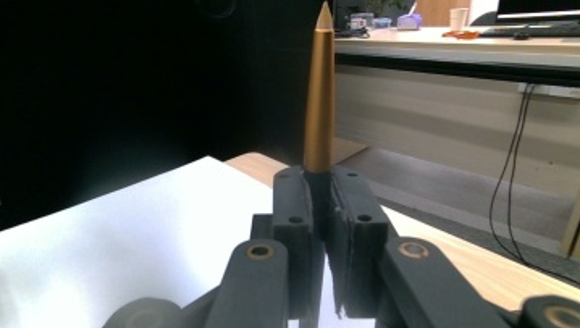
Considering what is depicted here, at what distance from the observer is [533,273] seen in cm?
37.1

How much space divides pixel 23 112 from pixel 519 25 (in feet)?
6.11

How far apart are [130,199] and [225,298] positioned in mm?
538

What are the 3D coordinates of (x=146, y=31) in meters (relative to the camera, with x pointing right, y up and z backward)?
(-0.543, 0.500, -1.323)

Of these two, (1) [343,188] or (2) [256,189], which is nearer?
(1) [343,188]

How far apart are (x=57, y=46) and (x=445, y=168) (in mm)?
1806

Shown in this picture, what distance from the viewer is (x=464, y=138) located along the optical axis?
1.42 m

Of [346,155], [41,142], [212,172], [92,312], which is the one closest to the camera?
[92,312]

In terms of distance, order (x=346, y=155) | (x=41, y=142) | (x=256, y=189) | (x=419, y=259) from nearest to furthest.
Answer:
(x=419, y=259) < (x=256, y=189) < (x=41, y=142) < (x=346, y=155)

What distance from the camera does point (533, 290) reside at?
350mm

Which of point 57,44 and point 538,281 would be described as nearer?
point 538,281

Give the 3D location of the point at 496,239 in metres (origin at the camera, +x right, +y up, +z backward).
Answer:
(0.837, -0.308, -1.419)

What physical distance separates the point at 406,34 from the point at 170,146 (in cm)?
122.1

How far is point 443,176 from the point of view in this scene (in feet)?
6.07

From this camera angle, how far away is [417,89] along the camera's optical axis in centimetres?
150.2

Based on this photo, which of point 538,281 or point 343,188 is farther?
point 538,281

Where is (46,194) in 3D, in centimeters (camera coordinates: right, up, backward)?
(-79.3, -10.0, -111.6)

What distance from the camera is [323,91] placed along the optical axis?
94mm

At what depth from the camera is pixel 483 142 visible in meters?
1.37

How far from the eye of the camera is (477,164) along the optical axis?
1418 millimetres

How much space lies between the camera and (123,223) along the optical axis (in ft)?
1.56

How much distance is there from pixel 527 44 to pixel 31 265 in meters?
1.40

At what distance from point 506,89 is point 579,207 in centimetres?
47.6
